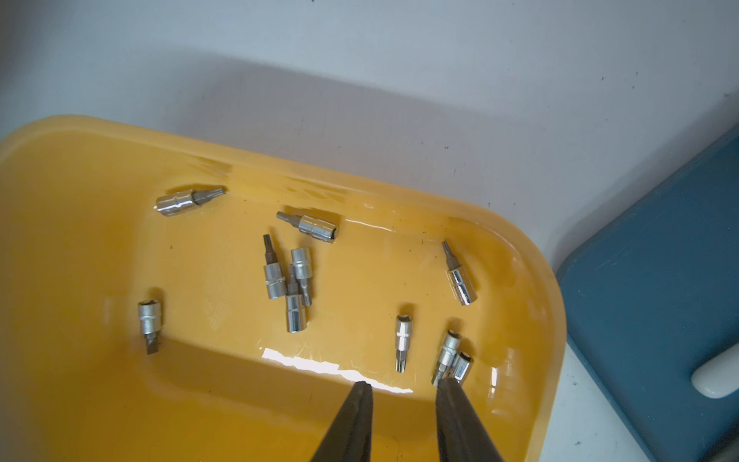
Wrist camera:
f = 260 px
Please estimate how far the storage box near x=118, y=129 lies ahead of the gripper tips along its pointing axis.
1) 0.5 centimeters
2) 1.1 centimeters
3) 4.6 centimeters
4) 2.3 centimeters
3) 4.6 centimeters
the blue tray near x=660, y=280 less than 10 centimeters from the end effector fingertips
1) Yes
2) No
2) No
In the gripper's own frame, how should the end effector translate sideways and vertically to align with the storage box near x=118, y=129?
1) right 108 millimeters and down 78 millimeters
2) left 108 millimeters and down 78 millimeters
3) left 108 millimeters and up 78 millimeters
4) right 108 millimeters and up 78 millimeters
3) left 108 millimeters and up 78 millimeters
